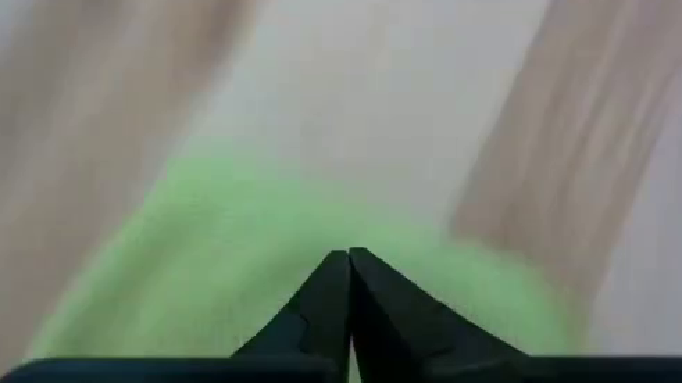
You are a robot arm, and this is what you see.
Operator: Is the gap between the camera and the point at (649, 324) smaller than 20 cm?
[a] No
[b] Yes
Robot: b
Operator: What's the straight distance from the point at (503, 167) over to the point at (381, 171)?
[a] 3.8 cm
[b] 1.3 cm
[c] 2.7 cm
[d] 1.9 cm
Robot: a
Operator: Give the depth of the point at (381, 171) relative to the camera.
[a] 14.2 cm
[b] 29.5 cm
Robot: a
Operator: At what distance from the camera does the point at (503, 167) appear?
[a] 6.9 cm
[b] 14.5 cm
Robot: b
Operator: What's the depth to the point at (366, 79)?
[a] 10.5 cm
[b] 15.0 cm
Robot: b
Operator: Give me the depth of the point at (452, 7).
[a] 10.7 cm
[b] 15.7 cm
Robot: b
